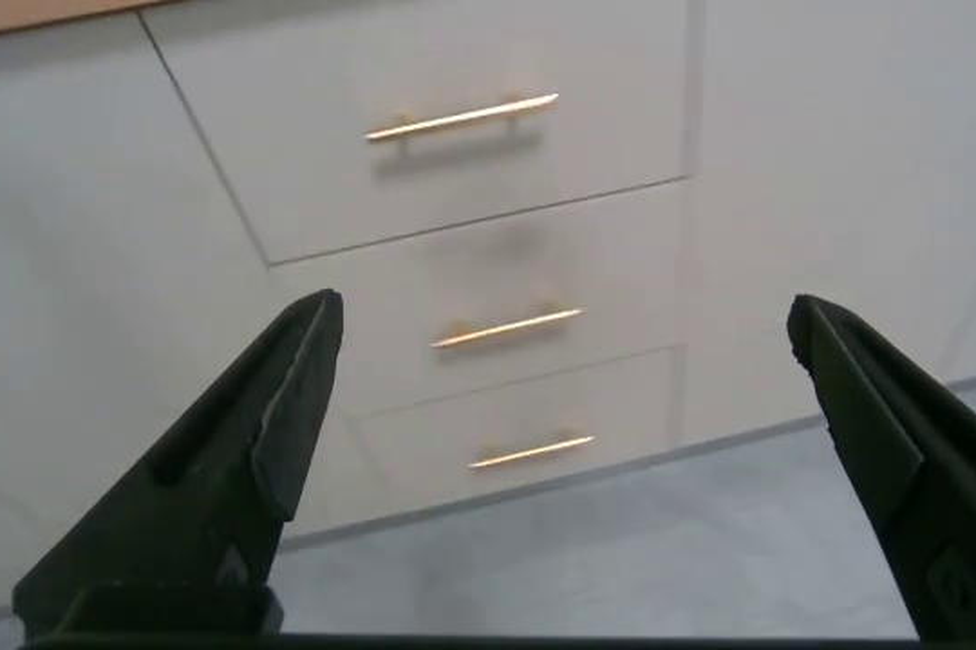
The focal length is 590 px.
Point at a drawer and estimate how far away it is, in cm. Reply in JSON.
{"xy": [302, 73], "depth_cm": 44.4}
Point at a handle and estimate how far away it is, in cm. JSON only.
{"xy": [539, 102], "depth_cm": 49.1}
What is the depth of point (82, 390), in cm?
59.1
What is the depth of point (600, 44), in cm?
47.9
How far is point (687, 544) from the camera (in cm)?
83.4
